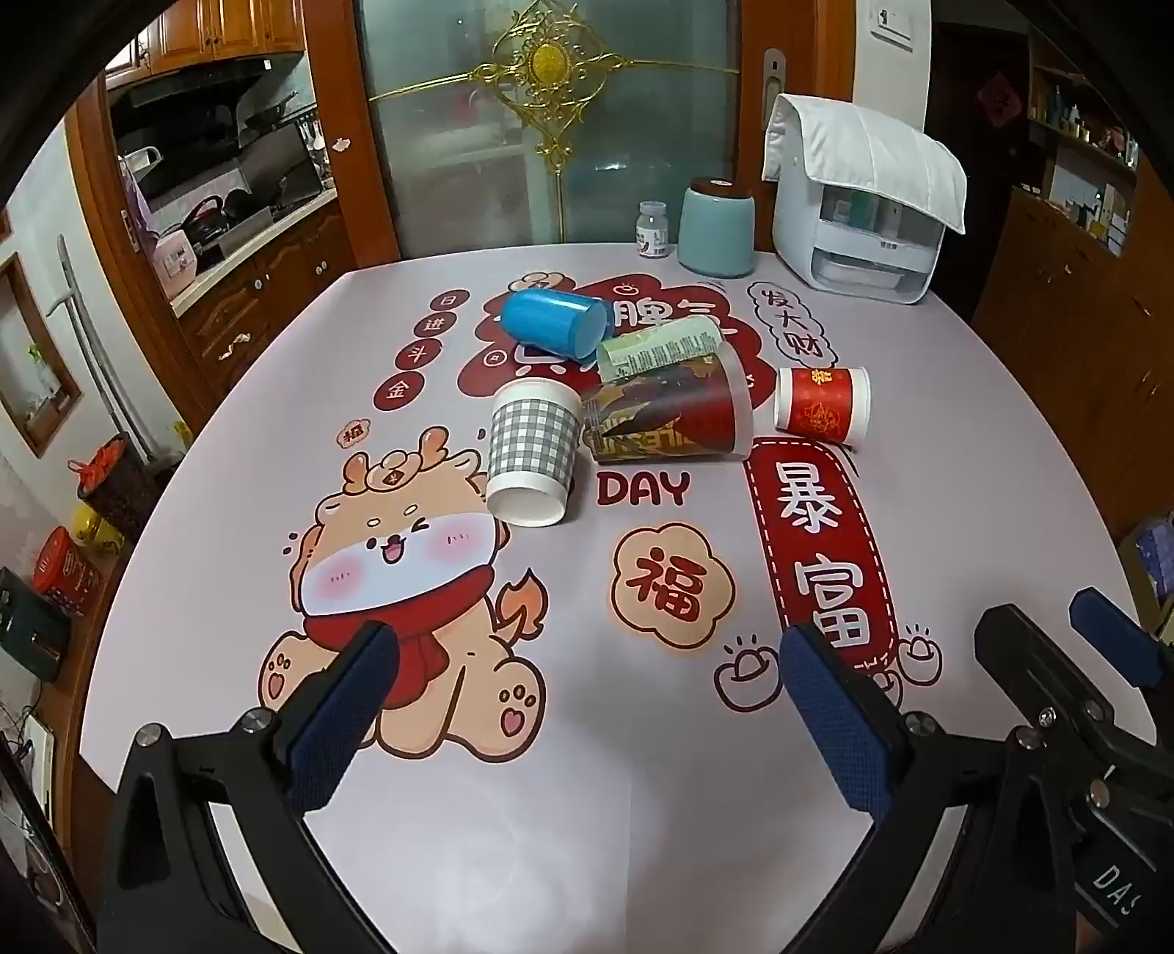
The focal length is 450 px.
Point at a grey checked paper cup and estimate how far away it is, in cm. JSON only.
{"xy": [536, 425], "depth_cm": 29.5}
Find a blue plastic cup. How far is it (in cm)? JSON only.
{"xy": [560, 323], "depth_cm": 40.1}
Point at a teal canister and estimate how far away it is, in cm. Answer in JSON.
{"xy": [715, 240], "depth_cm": 52.9}
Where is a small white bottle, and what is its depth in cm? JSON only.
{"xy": [654, 223], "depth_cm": 58.0}
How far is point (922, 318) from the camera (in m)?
0.531
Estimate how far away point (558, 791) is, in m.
0.209
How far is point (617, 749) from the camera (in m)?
0.223
